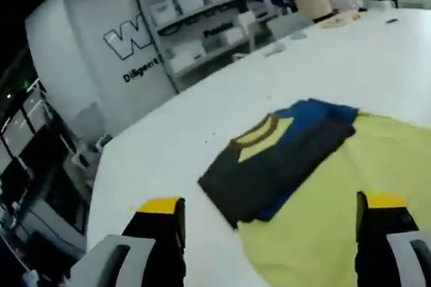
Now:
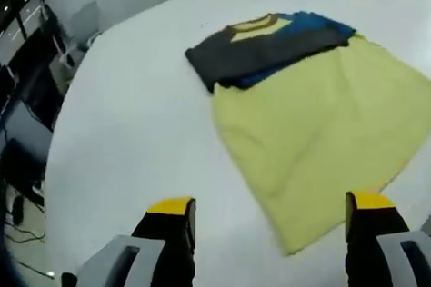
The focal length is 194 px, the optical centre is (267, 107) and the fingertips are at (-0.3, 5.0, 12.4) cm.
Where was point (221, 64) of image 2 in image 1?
[238, 196]
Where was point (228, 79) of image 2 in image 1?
[249, 214]
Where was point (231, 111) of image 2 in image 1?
[262, 247]
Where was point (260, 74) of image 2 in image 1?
[279, 200]
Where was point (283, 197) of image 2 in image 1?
out of view
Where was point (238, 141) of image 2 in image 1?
[278, 276]
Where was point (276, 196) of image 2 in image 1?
out of view
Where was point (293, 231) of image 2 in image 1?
out of view
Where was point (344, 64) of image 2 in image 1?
[356, 159]
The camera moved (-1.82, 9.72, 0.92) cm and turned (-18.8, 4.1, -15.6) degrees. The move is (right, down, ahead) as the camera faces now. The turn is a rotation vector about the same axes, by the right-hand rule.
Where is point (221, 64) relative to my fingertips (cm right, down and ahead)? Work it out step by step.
Same point in image 1: (238, 196)
Lens distortion: too large to triangulate
Estimated depth ≈ 31.5 cm
Right of the camera ≈ -7.8 cm
Down from the camera ≈ -7.2 cm
From the fingertips = (right, down, depth) - fingertips = (-7.8, -7.2, 31.5) - (-0.3, 5.0, 12.4) = (-7.5, -12.2, 19.1) cm
Would closing now pinch that exact spot? no
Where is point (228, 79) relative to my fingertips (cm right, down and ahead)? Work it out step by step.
Same point in image 1: (249, 214)
Lens distortion: too large to triangulate
Estimated depth ≈ 28.2 cm
Right of the camera ≈ -5.8 cm
Down from the camera ≈ -4.2 cm
From the fingertips = (right, down, depth) - fingertips = (-5.8, -4.2, 28.2) - (-0.3, 5.0, 12.4) = (-5.5, -9.2, 15.8) cm
Would closing now pinch that exact spot? no
